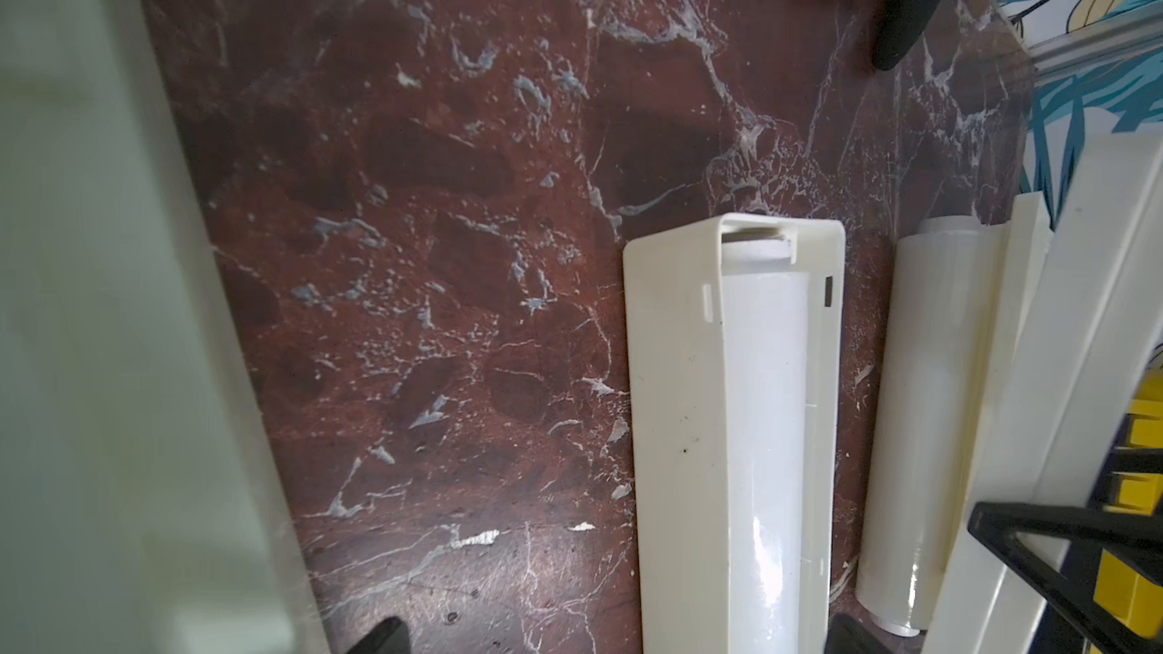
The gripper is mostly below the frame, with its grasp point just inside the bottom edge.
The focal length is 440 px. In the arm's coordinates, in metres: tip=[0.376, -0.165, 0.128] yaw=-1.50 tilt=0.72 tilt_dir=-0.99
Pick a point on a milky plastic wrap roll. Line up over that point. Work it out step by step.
Milky plastic wrap roll: at (947, 268)
Where the gripper would land: (456, 487)
Error right in the picture ~ 0.358 m
Error up in the picture ~ 0.100 m
Picture right, in the arm's axes = (cos(yaw), sin(yaw)) = (cos(-1.50), sin(-1.50)) = (0.071, -0.997)
Picture up, in the arm's axes = (-sin(yaw), cos(yaw)) = (0.997, 0.071)
Move = error right * picture right + error up * picture up = 0.358 * (0.071, -0.997) + 0.100 * (0.997, 0.071) = (0.125, -0.350) m
Goal = tip + move = (0.376, -0.165) + (0.125, -0.350) = (0.501, -0.515) m
Distance to move = sqrt(0.125**2 + (-0.350)**2) = 0.372 m
Lined up before the move (within 0.02 m)? 0.372 >= 0.02, so no
